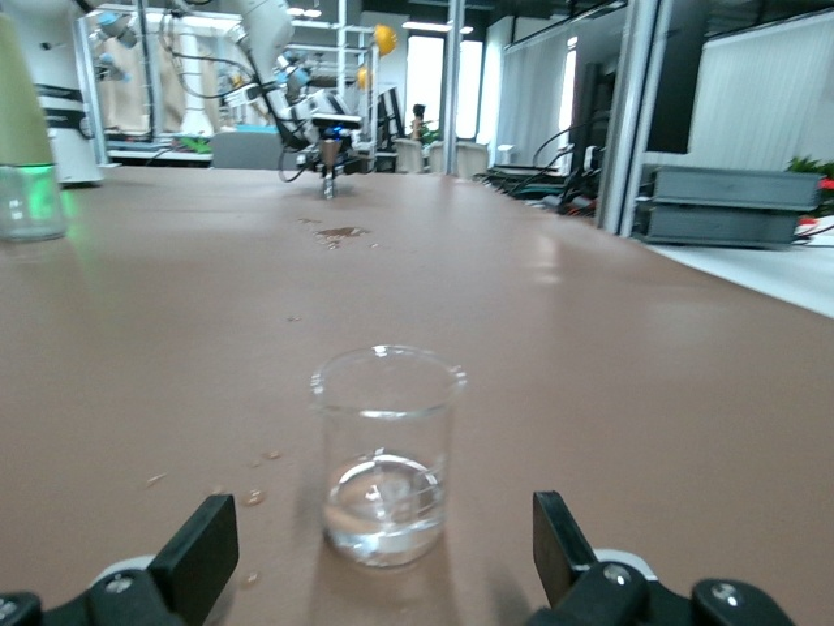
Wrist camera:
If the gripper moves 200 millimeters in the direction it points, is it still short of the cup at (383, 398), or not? no
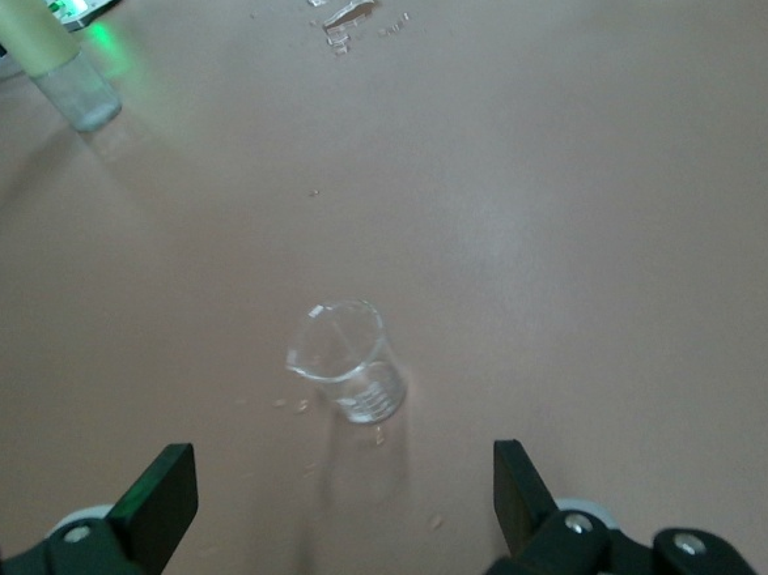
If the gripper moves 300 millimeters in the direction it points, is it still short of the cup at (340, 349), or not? no
